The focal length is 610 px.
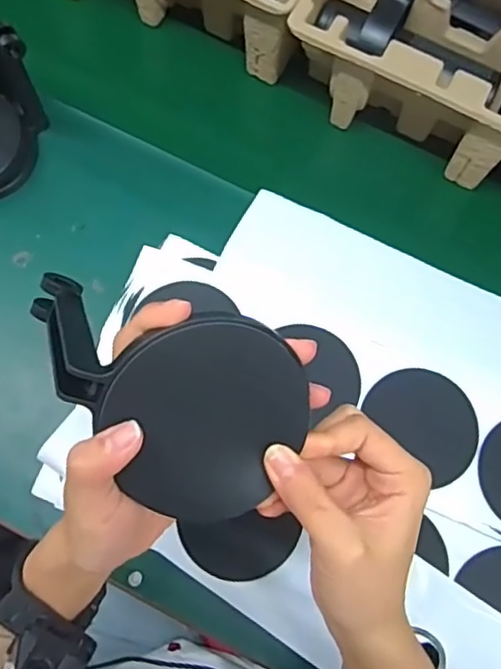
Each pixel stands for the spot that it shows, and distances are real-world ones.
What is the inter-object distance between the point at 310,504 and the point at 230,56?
1.742 feet

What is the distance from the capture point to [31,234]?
1.812 ft

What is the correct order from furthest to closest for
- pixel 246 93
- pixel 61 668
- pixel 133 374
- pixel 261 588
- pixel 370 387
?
pixel 246 93
pixel 370 387
pixel 261 588
pixel 61 668
pixel 133 374

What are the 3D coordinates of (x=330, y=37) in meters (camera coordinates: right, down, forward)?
(0.068, -0.249, 0.508)

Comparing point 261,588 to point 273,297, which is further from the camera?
point 273,297

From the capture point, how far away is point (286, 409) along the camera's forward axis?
287 mm

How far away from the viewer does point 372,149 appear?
615mm

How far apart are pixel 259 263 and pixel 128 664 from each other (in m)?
0.372

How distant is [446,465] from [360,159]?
321mm

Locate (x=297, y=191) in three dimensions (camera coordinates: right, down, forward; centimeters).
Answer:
(5.3, -16.0, 68.0)

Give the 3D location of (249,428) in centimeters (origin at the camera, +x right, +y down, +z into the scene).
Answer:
(0.0, 4.4, 28.6)

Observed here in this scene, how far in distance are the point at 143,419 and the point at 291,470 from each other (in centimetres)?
7.3

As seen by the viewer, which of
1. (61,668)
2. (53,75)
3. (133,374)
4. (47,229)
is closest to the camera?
(133,374)

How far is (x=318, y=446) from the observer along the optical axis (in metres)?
0.293

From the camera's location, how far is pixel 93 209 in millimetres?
555

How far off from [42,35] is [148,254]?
37.7cm

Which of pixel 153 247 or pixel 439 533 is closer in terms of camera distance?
pixel 439 533

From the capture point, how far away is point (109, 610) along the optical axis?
57.8cm

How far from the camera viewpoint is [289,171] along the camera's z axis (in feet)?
2.206

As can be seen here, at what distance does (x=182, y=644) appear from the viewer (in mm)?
566

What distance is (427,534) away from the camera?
1.543ft

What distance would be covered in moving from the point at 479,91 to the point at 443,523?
1.154 ft

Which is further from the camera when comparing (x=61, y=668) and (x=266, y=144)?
(x=266, y=144)
